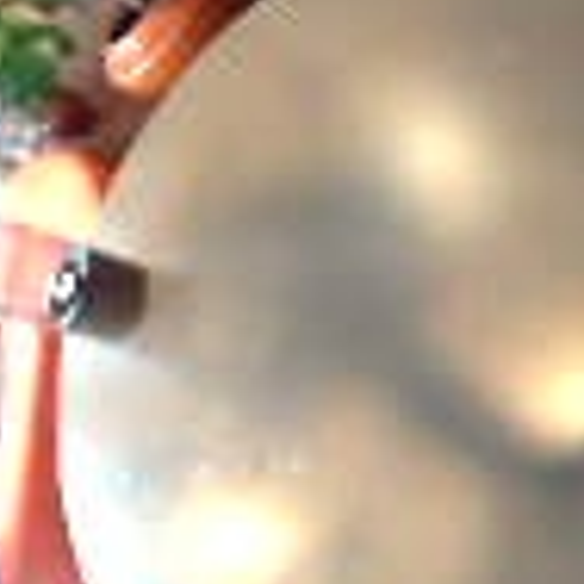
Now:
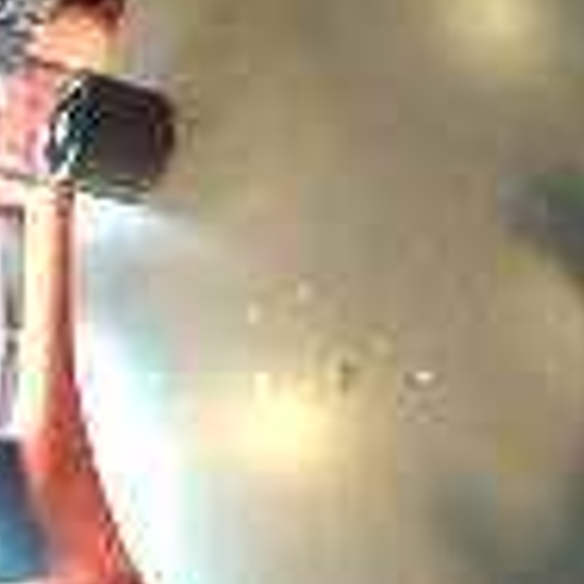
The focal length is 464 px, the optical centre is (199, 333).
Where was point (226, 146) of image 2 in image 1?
[186, 312]
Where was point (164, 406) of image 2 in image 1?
[131, 500]
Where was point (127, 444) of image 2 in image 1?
[104, 529]
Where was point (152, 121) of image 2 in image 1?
[134, 288]
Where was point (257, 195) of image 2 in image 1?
[206, 350]
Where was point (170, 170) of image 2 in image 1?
[146, 324]
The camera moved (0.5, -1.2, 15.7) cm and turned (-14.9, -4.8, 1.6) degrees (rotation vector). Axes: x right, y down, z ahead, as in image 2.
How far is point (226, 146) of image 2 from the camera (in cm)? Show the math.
In image 1: (186, 312)
Lens distortion: too large to triangulate
Estimated depth ≈ 35.3 cm
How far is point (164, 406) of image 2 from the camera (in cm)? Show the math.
In image 1: (131, 500)
Lens distortion: too large to triangulate
Estimated depth ≈ 40.8 cm
